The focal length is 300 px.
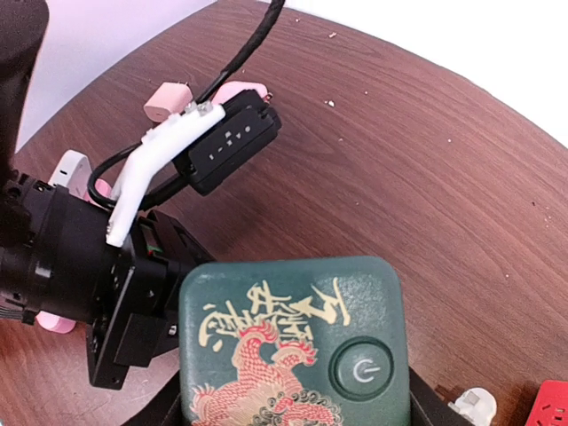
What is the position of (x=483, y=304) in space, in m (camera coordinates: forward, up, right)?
(0.210, -0.079, 0.165)

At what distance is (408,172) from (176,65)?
346 mm

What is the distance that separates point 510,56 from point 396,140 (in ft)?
0.743

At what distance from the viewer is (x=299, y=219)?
0.257 m

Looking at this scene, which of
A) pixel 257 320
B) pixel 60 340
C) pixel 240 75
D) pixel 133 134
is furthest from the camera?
pixel 240 75

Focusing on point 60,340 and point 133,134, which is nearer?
point 60,340

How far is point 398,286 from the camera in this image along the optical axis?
0.069 m

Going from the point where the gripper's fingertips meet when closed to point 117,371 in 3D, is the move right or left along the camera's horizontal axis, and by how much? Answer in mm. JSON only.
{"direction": "left", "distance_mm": 69}

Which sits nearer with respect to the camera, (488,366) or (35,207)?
(35,207)

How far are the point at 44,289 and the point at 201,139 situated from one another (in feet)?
0.298

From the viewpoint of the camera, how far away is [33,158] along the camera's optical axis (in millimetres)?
324

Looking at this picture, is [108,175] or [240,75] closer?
[108,175]

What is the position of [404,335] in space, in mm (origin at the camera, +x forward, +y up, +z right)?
(65, -30, 28)

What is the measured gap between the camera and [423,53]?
0.370 m

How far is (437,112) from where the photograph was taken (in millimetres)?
311

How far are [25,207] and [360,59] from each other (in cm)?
39.6

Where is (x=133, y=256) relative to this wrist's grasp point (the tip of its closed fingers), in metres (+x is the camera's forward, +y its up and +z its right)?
(0.001, 0.039, -0.055)

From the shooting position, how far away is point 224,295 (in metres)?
0.067

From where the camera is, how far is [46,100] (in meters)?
0.350

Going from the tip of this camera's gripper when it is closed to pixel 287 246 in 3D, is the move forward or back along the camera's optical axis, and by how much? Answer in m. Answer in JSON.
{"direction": "forward", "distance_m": 0.154}

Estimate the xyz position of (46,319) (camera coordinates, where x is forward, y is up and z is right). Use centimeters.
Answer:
(18.9, -9.3, -20.8)

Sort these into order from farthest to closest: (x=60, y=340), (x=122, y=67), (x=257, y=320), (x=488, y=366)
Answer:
1. (x=122, y=67)
2. (x=60, y=340)
3. (x=488, y=366)
4. (x=257, y=320)

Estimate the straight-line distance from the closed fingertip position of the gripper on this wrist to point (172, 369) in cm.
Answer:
16.0

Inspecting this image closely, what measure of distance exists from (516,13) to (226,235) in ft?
1.398

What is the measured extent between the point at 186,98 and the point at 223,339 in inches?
12.67

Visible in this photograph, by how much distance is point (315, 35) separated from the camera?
395 millimetres

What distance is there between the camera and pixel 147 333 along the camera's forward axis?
0.097m
